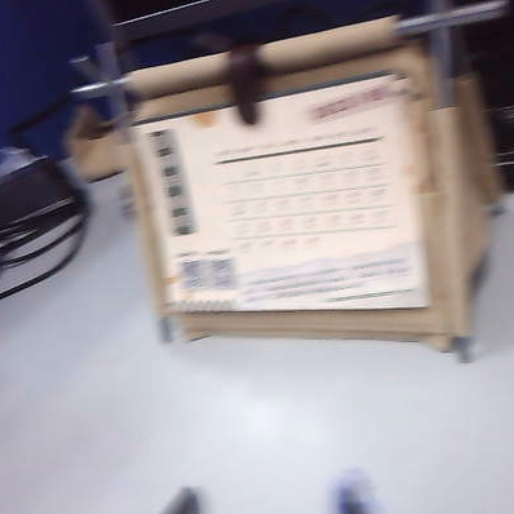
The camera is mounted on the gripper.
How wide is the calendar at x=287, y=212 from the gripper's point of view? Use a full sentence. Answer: For the calendar at x=287, y=212, the width is 113 mm.
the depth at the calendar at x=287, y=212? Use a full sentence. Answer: Along the camera's viewing axis, the calendar at x=287, y=212 is 311 mm out.
